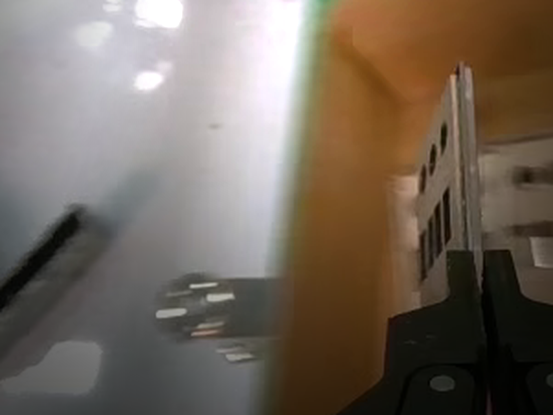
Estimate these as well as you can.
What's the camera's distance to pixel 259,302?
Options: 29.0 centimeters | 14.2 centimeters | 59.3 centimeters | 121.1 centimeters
29.0 centimeters
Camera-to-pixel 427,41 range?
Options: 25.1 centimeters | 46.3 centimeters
25.1 centimeters
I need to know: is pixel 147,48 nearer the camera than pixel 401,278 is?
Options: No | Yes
No
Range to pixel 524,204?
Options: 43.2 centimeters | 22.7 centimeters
22.7 centimeters
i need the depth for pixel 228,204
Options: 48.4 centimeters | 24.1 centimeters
48.4 centimeters
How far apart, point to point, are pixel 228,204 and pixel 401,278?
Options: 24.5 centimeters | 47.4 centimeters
24.5 centimeters
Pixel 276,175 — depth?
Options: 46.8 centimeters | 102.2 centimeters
46.8 centimeters
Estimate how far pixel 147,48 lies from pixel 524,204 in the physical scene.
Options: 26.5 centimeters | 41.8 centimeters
41.8 centimeters
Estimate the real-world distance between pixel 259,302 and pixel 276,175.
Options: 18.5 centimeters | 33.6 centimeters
18.5 centimeters
